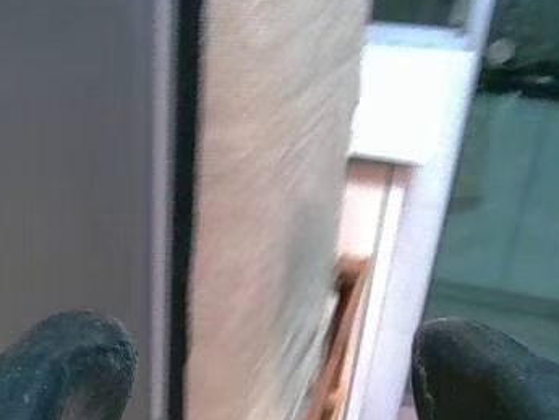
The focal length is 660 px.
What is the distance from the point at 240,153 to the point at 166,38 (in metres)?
0.050

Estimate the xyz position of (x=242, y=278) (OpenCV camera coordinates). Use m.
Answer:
(-0.016, 0.029, 0.276)

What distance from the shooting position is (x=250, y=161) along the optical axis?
0.845ft

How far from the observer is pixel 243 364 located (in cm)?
30.2

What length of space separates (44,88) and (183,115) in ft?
0.182

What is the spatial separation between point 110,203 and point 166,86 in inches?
2.05

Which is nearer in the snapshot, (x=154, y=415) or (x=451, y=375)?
(x=451, y=375)

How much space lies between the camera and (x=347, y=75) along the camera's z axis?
435 millimetres

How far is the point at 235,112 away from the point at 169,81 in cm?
2.6

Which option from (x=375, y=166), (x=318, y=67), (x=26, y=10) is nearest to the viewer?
(x=26, y=10)

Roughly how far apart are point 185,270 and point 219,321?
29mm

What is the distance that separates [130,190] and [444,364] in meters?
0.181

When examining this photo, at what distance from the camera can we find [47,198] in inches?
10.38

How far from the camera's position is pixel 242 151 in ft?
0.827

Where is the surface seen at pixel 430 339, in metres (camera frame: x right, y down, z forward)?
(0.022, 0.019, 0.099)

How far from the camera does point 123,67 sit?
9.35 inches

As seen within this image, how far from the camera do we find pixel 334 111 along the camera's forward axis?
0.413 m

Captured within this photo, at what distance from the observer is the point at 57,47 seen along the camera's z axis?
242 millimetres

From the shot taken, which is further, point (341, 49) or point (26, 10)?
point (341, 49)

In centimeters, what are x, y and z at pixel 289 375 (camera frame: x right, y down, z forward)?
(0.6, 10.3, 40.3)

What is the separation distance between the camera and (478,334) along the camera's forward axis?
0.091 m

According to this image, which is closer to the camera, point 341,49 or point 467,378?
point 467,378

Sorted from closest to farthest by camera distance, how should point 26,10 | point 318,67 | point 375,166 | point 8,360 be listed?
point 8,360, point 26,10, point 318,67, point 375,166
